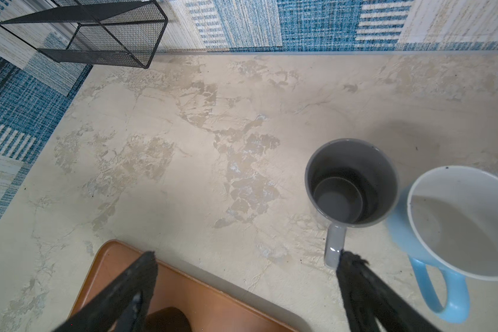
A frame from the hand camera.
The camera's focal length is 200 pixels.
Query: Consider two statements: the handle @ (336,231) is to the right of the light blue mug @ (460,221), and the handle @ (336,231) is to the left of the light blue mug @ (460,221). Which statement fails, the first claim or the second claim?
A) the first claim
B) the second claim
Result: A
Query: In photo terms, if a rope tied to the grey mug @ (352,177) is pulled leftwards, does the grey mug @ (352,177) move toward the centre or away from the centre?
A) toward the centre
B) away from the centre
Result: A
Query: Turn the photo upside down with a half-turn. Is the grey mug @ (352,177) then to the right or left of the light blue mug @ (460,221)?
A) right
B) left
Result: A
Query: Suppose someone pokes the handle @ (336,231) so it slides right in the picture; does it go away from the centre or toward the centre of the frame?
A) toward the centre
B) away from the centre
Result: B
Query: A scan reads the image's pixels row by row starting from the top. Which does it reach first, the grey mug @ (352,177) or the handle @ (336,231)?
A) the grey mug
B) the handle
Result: A
